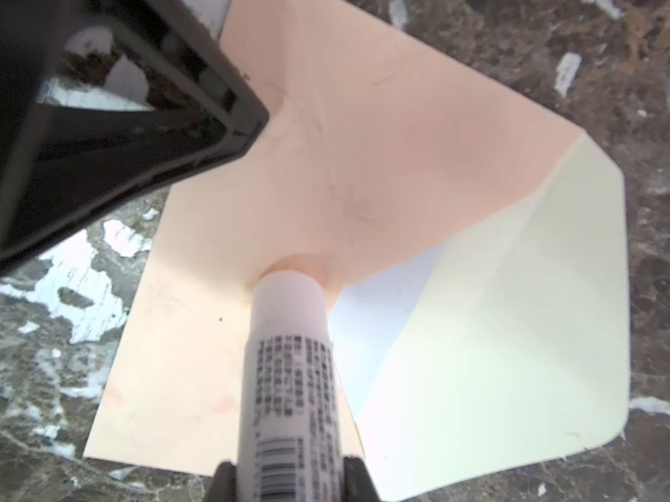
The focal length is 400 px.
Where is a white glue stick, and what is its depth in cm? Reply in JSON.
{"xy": [290, 464], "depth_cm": 7.5}
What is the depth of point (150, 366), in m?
0.136
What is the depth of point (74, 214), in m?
0.072
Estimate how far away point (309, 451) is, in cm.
7.7
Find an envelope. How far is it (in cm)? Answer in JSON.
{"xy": [414, 185], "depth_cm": 12.4}
